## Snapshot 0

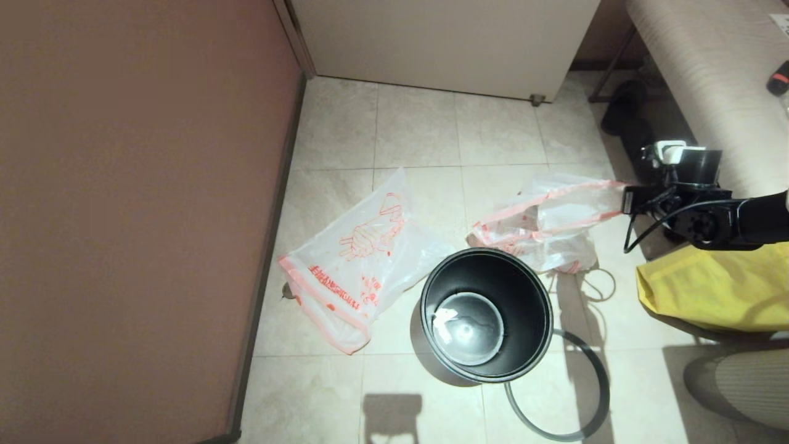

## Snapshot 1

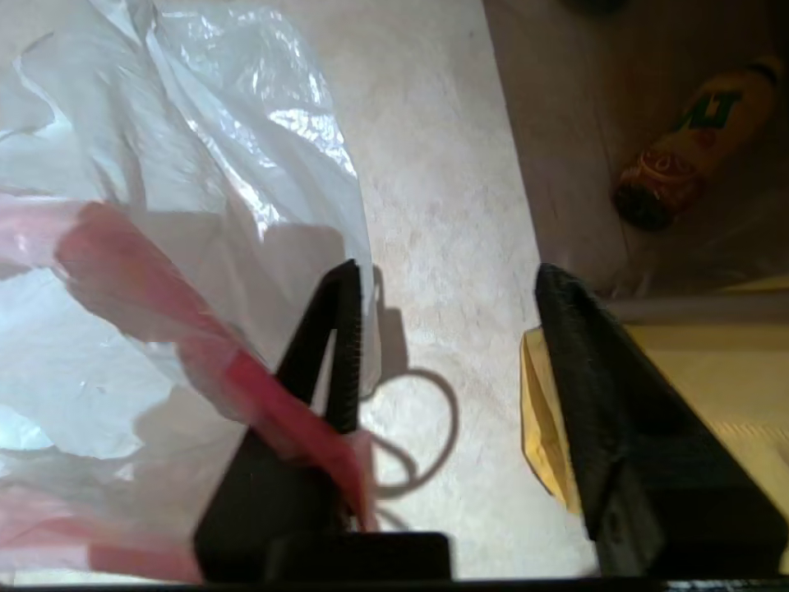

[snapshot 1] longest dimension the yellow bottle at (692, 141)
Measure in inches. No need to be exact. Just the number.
8
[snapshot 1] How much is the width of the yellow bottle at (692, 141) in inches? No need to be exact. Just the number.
2
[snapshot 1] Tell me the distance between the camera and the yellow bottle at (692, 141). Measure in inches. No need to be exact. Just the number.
17
